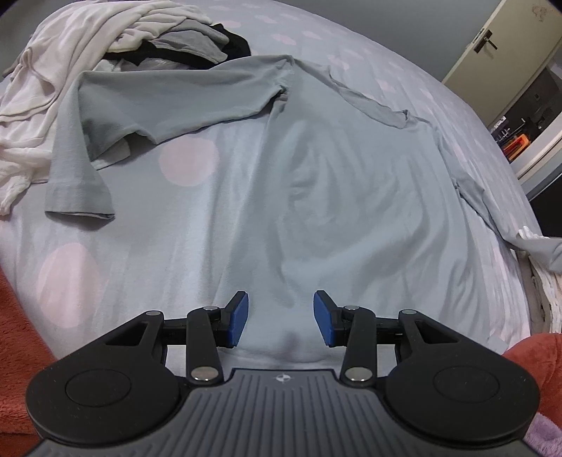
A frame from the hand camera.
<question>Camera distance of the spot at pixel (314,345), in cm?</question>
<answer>about 20.6 centimeters</answer>
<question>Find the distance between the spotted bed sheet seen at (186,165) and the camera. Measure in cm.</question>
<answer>about 25.9 centimeters</answer>
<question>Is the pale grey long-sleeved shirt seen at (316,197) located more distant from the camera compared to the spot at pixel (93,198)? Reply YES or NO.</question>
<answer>YES</answer>
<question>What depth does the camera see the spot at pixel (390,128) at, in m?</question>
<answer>about 0.458 meters</answer>
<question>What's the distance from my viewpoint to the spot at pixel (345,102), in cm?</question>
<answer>about 44.8 centimeters</answer>
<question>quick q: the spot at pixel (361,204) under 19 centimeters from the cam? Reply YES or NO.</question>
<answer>NO</answer>
